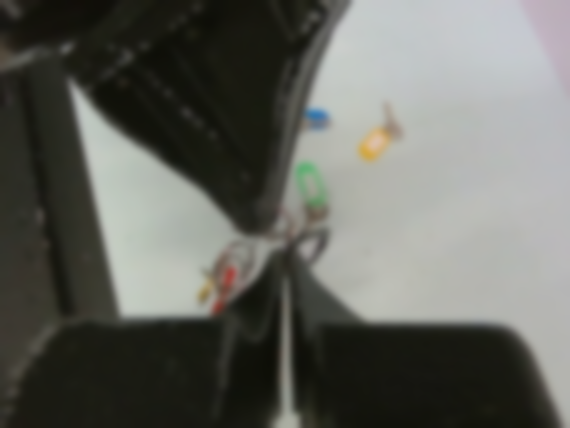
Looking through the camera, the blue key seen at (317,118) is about 402 mm away.
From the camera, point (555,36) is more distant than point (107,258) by 243 mm.
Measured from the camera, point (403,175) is 421 mm away.
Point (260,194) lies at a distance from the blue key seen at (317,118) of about 296 mm.
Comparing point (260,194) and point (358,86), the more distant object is point (358,86).
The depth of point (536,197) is 474 mm.
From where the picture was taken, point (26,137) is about 312 mm away.
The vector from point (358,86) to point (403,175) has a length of 125 mm.
